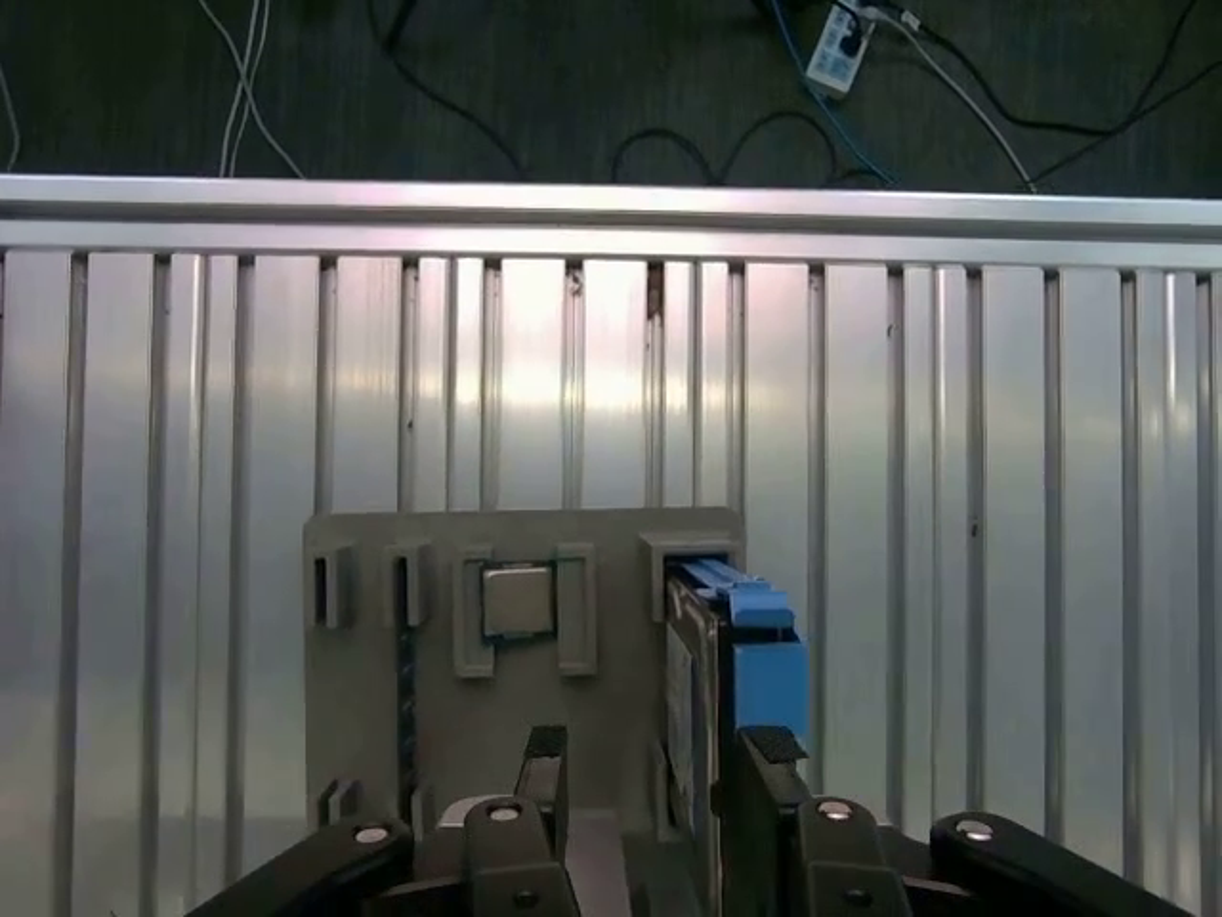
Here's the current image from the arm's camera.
If a torch held at the camera lights two identical objects, which ends up lit more strongly, the disk or the processor chip at <514, 598>? Answer: the disk
Pulled directly away from the camera, would the processor chip at <514, 598> lead the way ahead of the disk? Answer: yes
If the processor chip at <514, 598> drifted to the left in the image and the disk didn't move, would the two get closer horizontally? Answer: no
Hauling the processor chip at <514, 598> over to the disk, which side of the processor chip at <514, 598> is the leading side, right or left? Answer: right
